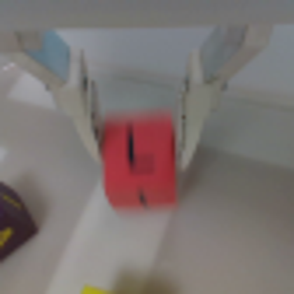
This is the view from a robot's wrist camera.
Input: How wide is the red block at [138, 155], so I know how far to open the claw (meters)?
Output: 0.035 meters
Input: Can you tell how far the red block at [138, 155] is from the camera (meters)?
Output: 0.181 meters
